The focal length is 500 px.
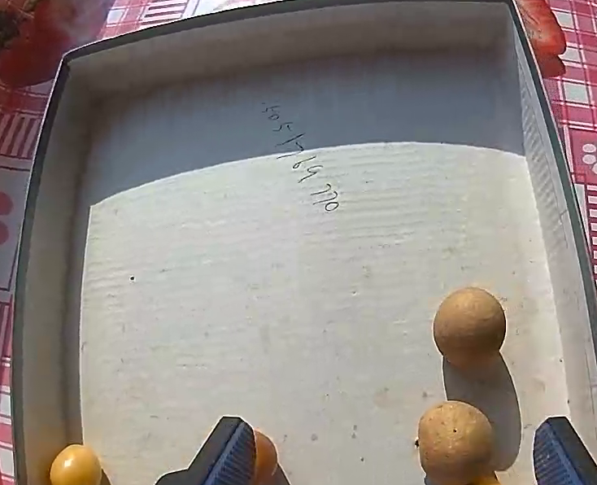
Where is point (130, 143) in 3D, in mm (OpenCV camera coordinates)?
(-79, -47, 224)

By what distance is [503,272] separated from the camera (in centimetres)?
17.8

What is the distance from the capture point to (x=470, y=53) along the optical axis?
211mm

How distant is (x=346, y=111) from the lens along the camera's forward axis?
21.0 cm

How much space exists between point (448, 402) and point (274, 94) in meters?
0.148

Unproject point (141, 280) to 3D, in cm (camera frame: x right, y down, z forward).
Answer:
(-6.5, 1.4, 20.0)

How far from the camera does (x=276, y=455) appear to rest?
0.168 m

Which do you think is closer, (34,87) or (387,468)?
(387,468)

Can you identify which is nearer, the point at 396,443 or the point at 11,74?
the point at 396,443

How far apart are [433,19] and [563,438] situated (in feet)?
0.591

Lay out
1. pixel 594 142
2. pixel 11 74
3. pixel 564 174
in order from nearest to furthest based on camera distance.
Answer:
pixel 564 174 → pixel 594 142 → pixel 11 74

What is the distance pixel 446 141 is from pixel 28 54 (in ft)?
0.770

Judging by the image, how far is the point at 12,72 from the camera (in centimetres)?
24.1

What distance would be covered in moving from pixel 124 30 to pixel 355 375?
226mm

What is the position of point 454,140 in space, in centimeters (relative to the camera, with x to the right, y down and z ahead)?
(6.3, -4.3, 19.9)

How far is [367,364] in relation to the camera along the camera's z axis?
17.4 centimetres

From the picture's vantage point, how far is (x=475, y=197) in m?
0.189

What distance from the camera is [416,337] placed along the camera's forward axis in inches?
6.86

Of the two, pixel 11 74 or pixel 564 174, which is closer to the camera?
pixel 564 174

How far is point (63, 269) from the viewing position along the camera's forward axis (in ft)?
0.674

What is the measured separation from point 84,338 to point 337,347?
0.106 m

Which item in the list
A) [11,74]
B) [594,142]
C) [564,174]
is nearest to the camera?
[564,174]

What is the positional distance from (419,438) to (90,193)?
17.5 centimetres
